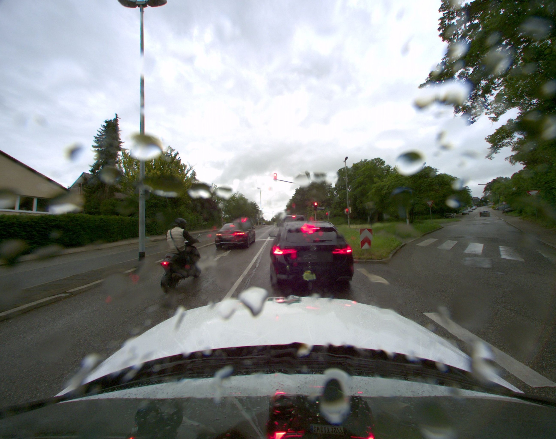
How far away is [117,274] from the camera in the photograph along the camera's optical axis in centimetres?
596

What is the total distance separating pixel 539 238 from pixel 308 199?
53710 mm

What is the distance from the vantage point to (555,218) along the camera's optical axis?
13.6 meters

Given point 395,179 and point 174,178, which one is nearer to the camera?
point 395,179

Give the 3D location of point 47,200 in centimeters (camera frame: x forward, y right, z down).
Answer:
(2168, -2440, -178)

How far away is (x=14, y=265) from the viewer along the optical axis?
30.7 feet

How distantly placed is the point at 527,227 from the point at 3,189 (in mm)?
42022

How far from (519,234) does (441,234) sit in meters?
4.10

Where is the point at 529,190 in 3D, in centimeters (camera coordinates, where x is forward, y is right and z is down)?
(1898, 2255, -254)

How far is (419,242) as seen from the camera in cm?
1134

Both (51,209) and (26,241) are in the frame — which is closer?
(26,241)

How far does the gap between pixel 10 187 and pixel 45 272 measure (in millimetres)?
19034

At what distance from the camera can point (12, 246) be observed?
11108 mm

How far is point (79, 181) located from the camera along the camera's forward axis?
34.2 m

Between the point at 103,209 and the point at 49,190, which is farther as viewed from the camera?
the point at 103,209

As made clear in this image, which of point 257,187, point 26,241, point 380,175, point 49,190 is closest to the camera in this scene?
point 26,241

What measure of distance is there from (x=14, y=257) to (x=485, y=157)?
1519 inches

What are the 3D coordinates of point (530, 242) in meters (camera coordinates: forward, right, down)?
(9.71, 11.60, 1.13)

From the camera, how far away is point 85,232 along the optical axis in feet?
50.0

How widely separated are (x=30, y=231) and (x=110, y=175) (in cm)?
1566

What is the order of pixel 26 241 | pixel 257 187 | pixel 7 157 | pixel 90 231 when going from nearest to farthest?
pixel 26 241
pixel 90 231
pixel 7 157
pixel 257 187

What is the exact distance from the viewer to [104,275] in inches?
228

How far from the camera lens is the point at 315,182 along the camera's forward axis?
59976 millimetres
